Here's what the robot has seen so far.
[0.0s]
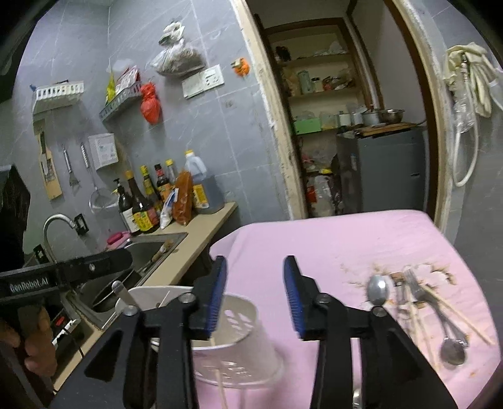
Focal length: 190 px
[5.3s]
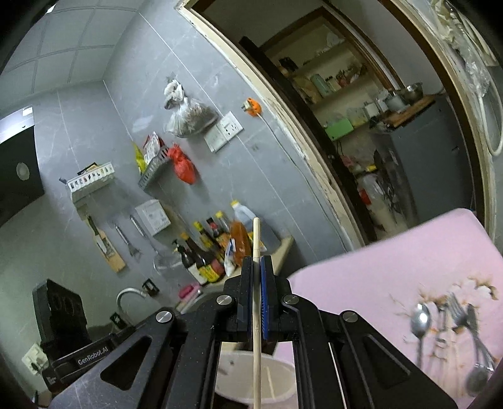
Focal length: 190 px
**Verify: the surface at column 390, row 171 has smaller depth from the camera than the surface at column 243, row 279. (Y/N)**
N

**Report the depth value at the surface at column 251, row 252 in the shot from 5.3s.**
76.9 centimetres

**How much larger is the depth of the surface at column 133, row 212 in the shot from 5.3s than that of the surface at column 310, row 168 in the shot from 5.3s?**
19.4 centimetres

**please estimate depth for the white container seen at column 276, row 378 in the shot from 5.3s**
17.5 centimetres

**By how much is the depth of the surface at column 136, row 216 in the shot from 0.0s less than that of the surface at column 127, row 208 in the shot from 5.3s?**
13.8 centimetres

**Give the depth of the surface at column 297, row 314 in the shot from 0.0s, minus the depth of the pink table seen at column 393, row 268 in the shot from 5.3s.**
-22.9 centimetres

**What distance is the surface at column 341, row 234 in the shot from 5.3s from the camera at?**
69.6 centimetres

